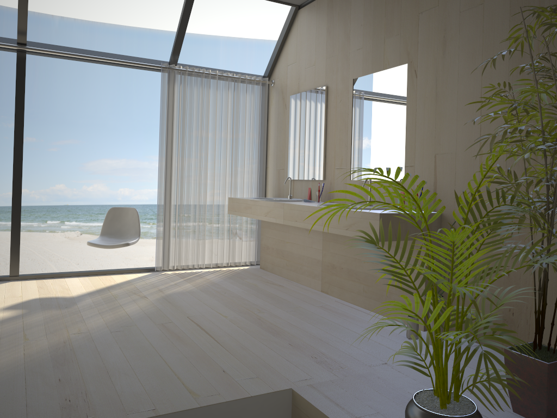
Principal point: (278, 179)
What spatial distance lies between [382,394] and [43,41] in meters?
14.3

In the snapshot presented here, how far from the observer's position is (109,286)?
4196 millimetres

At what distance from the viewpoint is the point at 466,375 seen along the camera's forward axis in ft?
7.95

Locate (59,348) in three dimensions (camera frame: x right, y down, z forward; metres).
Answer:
(-1.21, 0.92, 2.64)

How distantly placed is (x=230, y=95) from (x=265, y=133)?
0.56 metres

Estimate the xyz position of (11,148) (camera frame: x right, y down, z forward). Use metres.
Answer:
(-7.35, -0.88, 13.27)

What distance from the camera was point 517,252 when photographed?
2.72 meters

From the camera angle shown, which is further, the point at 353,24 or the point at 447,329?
the point at 353,24

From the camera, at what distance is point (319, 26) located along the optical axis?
4.59 metres

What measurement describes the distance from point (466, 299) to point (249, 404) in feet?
5.25

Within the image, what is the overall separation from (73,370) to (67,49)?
3.19 m

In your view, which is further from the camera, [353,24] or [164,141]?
[164,141]

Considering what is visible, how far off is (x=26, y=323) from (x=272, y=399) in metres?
1.82

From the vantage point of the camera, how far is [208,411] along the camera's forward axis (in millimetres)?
2015

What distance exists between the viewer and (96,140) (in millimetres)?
14226

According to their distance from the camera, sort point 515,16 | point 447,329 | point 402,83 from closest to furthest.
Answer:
point 447,329, point 515,16, point 402,83

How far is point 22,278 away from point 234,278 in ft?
6.26

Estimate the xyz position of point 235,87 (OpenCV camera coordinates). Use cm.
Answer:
(-46, -101, 524)

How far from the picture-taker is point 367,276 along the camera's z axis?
365 centimetres

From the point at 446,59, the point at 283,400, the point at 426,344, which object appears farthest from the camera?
the point at 446,59

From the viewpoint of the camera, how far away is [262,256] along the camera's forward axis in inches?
205

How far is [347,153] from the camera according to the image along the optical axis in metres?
4.14

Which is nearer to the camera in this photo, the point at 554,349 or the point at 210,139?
the point at 554,349
